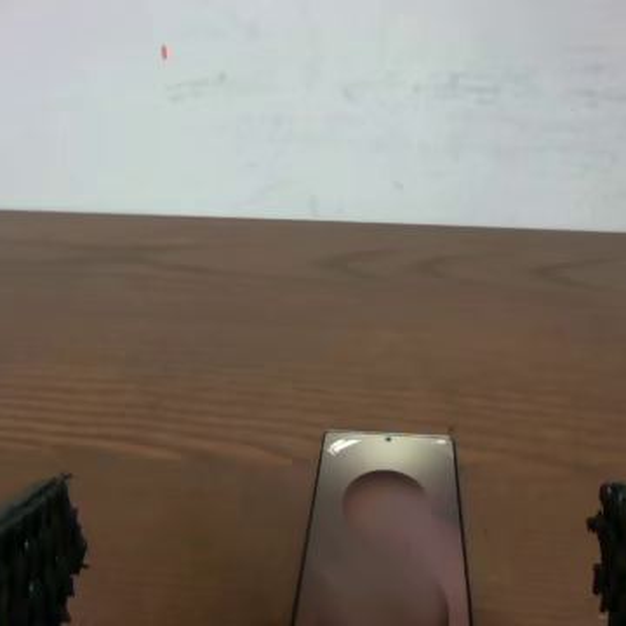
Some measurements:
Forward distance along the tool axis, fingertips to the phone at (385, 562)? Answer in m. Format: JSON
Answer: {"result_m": 0.120}
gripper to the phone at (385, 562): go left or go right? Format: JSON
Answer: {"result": "right"}
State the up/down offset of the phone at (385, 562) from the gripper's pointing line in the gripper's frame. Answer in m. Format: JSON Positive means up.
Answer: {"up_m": -0.154}
